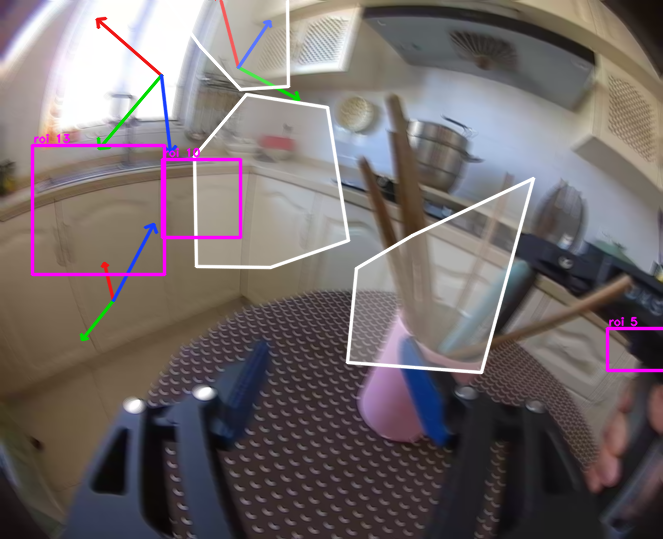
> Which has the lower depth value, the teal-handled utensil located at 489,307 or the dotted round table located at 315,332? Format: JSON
{"result": "teal-handled utensil"}
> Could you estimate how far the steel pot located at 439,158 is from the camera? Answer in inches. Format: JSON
{"result_in": 30.9}
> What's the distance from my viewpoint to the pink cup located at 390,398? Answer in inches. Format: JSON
{"result_in": 7.0}
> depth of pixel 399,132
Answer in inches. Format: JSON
{"result_in": 4.1}
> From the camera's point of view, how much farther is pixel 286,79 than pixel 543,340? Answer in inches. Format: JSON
{"result_in": 25.2}
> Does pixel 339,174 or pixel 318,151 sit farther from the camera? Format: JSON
{"result": "pixel 318,151"}
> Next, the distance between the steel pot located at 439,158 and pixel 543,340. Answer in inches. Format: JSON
{"result_in": 27.4}
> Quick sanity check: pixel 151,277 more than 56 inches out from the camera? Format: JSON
{"result": false}
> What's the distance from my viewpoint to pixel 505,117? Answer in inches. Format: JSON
{"result_in": 31.5}
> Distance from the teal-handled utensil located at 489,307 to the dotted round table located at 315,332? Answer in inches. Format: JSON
{"result_in": 8.6}
